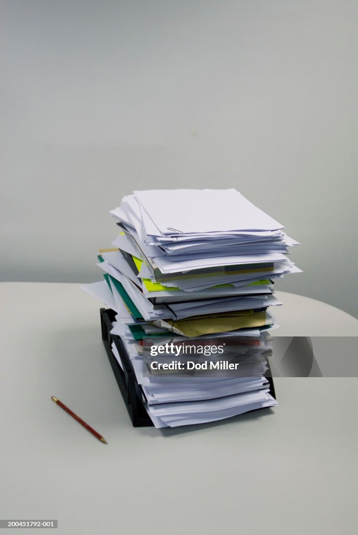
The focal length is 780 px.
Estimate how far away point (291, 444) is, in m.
1.351
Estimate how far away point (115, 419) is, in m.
1.402
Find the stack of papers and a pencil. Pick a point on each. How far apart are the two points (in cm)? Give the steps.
Stack of papers: pixel (195, 298), depth ≈ 134.7 cm
Pencil: pixel (79, 419), depth ≈ 138.8 cm
Gap across the image ≈ 29.9 cm
Depth gap = 138.8 − 134.7 = 4.1 cm
Total distance = √(gap across the image² + depth gap²) = √(29.9² + 4.1²) = 30.2 cm
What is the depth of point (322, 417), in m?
1.426
